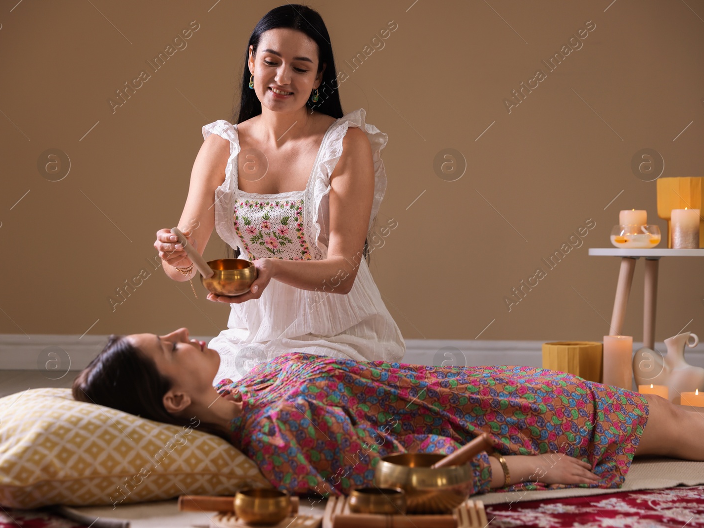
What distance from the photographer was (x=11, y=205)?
380 cm

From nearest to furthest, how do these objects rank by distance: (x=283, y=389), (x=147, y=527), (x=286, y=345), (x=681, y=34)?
(x=147, y=527)
(x=283, y=389)
(x=286, y=345)
(x=681, y=34)

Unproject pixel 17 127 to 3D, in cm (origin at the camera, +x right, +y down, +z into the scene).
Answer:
(-171, -70, 378)

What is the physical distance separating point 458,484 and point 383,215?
2503mm

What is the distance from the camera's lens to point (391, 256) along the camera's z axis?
12.2ft

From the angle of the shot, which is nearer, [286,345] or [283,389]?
[283,389]

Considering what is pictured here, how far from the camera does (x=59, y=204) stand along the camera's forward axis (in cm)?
378

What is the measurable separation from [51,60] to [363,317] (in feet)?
8.33

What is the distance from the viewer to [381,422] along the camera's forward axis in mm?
1725

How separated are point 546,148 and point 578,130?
170 millimetres

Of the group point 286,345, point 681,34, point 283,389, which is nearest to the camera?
point 283,389

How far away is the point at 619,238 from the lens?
2.85 metres

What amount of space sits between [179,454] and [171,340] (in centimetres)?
24

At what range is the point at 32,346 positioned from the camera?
12.6ft

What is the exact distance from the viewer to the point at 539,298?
12.1 feet

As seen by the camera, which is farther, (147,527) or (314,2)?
(314,2)

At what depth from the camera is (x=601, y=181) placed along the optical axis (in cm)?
364

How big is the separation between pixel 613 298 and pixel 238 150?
87.7 inches

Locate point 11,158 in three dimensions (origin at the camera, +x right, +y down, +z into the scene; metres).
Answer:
(-1.74, -0.54, 3.78)

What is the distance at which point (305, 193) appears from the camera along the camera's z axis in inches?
84.3

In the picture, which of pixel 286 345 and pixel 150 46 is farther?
pixel 150 46

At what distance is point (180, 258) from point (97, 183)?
2049mm

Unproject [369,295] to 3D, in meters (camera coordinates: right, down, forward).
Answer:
(0.05, 0.09, 2.22)
